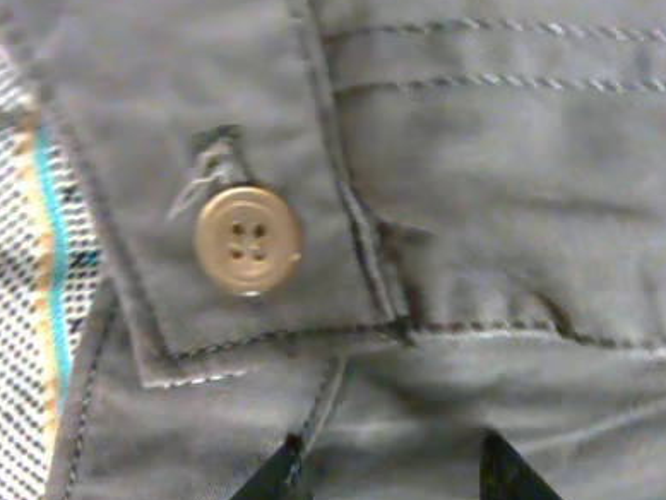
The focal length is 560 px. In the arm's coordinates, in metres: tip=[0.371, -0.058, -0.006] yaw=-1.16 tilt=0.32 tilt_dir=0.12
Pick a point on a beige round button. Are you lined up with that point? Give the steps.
Beige round button: pixel (247, 240)
Spot straight below the gripper: (390, 449)
Gap right in the image ≈ -0.024 m
Gap up in the image ≈ 0.039 m
Image right, in the arm's axes = (cos(yaw), sin(yaw)) = (cos(-1.16), sin(-1.16)) = (0.399, -0.917)
Image up, in the arm's axes = (-sin(yaw), cos(yaw)) = (0.917, 0.399)
Move = gap right * image right + gap up * image up = -0.024 * (0.399, -0.917) + 0.039 * (0.917, 0.399) = (0.026, 0.038) m
Goal = tip + move = (0.371, -0.058) + (0.026, 0.038) = (0.397, -0.020) m
Distance to move = sqrt(0.026^2 + 0.038^2) = 0.046 m
Lined up (within 0.02 m)? 0.046 >= 0.02, so no
